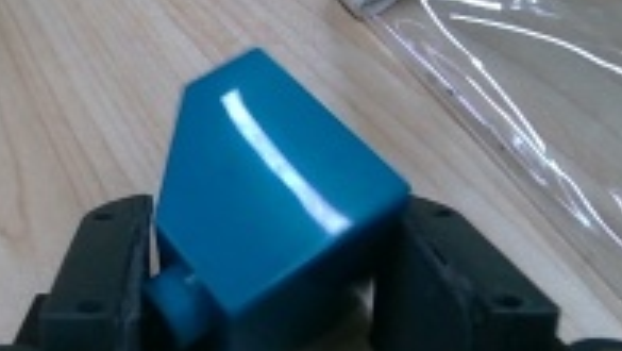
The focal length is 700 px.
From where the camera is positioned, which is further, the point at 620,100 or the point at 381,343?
the point at 620,100

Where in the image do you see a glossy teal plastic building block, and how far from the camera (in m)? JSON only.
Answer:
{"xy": [269, 224], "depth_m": 0.078}

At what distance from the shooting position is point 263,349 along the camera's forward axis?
3.34 inches

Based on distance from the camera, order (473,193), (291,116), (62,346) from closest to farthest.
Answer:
(62,346) → (291,116) → (473,193)

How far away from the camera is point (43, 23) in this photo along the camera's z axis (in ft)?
0.466

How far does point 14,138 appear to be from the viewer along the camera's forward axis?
0.408 feet

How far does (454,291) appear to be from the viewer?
0.072 m

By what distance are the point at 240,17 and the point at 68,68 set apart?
0.038 metres

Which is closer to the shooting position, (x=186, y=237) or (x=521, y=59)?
(x=186, y=237)

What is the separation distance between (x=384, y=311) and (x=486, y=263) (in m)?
0.018

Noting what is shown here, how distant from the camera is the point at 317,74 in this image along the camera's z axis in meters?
0.140

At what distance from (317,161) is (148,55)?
70mm

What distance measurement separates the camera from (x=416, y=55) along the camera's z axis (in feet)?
0.474

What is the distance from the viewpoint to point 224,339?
0.249 feet

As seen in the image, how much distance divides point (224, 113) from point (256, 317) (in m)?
0.026

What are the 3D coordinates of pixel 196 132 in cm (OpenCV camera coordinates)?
(-1.4, -0.5, 8.5)

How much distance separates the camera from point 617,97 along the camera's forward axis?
14.3 centimetres

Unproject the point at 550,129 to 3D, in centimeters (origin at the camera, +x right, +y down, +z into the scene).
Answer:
(4.4, -0.8, 13.7)
